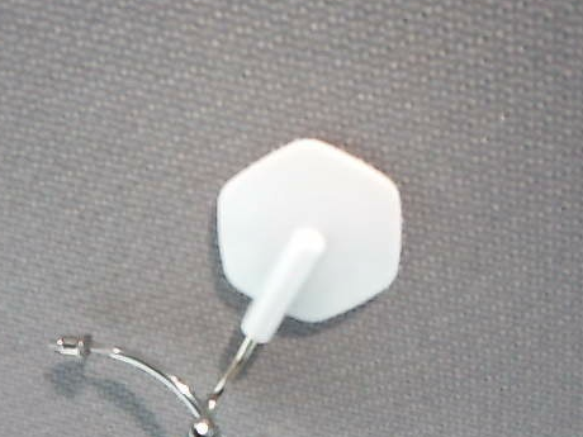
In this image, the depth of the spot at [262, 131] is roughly 9.6 centimeters.
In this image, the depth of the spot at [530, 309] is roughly 10.3 centimeters.
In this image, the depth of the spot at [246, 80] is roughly 9.3 centimeters.
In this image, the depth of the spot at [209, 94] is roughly 9.4 centimeters.
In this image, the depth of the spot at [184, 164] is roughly 9.9 centimeters.
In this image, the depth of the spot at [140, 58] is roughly 9.3 centimeters.
